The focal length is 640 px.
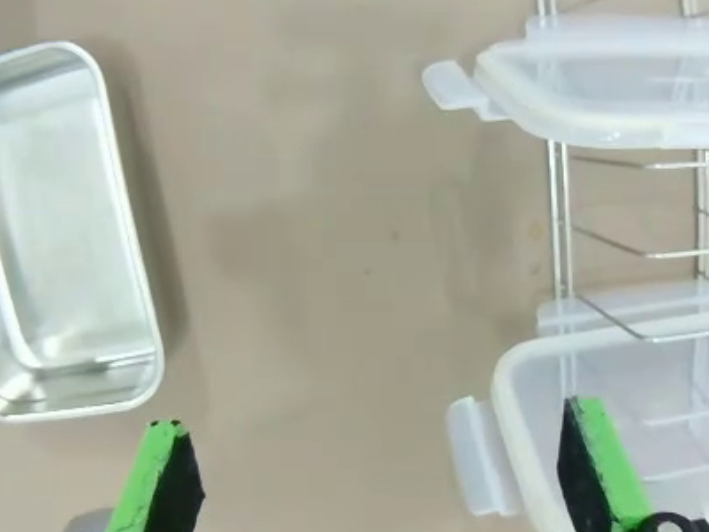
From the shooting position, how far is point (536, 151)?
33.7 cm

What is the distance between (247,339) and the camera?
35.2 centimetres

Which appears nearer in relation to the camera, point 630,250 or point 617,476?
point 617,476

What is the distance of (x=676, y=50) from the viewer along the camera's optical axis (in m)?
0.320

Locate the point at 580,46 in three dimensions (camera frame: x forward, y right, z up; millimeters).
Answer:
(316, 119, 118)

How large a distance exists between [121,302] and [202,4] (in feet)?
0.549

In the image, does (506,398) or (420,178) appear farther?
(420,178)

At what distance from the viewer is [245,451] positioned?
0.365 m

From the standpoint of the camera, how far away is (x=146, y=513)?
10.2 centimetres

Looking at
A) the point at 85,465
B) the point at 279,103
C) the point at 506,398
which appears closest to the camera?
the point at 506,398

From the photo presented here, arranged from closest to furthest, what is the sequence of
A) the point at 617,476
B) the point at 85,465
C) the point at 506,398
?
the point at 617,476, the point at 506,398, the point at 85,465

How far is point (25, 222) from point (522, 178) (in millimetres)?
280

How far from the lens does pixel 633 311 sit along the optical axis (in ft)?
1.157

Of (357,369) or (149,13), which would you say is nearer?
(149,13)

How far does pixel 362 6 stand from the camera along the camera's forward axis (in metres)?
0.319

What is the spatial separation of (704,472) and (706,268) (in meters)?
0.143

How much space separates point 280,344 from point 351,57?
159 millimetres

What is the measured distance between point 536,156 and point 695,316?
140 millimetres

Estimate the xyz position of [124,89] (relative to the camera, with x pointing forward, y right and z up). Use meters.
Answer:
(0.323, -0.124, 0.094)

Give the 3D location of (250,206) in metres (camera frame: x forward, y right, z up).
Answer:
(0.338, -0.055, 0.031)

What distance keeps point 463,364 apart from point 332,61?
182 millimetres

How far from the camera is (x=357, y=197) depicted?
0.339m

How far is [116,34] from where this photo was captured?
31.7 cm
